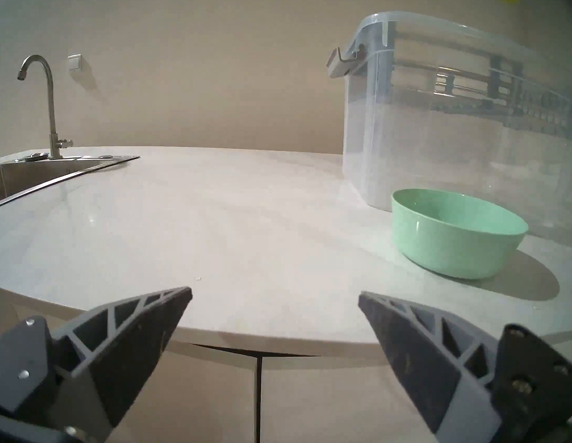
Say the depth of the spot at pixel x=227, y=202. 337 millimeters
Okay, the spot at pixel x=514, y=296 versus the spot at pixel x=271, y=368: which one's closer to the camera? the spot at pixel x=271, y=368
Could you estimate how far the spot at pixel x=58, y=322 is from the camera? 131 millimeters
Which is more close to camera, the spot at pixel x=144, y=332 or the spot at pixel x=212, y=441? the spot at pixel x=144, y=332
